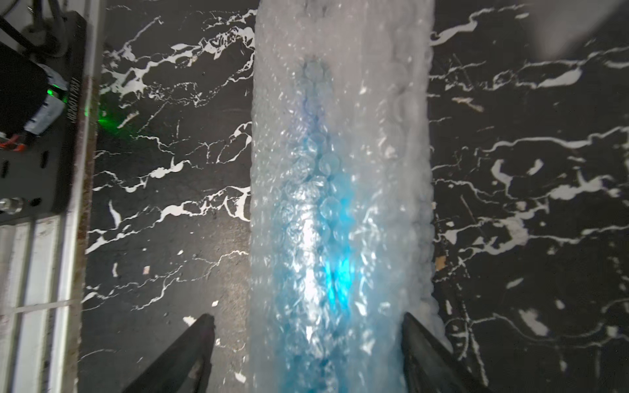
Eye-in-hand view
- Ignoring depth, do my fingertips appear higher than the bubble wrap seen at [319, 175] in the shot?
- no
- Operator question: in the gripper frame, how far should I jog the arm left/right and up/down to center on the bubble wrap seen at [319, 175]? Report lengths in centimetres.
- 0.6 centimetres to the right, 5.2 centimetres up
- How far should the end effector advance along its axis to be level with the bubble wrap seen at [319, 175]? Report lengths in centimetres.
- roughly 3.1 centimetres
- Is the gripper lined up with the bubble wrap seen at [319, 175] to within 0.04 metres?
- no
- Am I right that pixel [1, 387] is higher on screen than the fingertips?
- no
